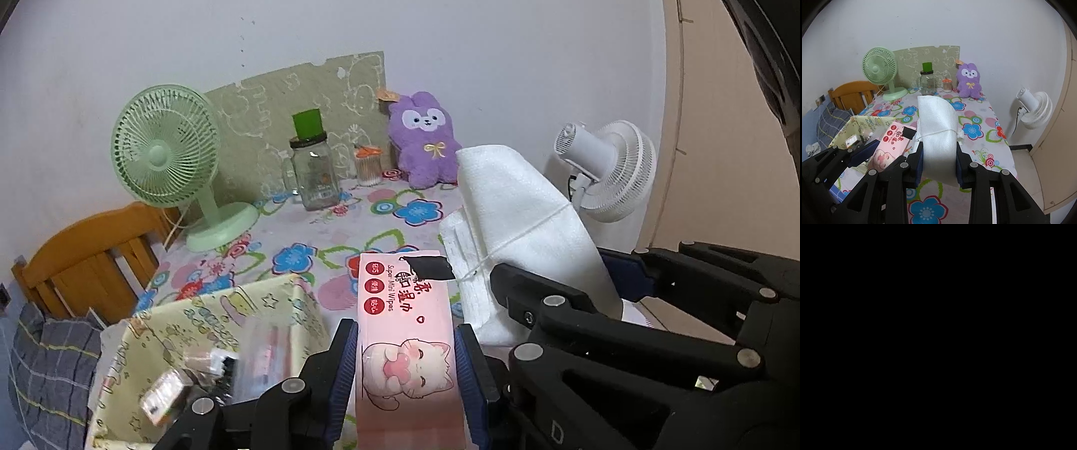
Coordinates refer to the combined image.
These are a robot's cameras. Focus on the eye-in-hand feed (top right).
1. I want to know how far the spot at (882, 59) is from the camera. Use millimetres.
399
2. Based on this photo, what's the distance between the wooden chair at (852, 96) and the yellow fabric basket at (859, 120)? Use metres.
0.777
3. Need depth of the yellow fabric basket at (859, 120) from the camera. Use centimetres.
29.1
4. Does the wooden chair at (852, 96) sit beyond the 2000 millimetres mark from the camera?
No
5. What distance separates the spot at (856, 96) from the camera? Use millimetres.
762
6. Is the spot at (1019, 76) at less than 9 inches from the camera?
No
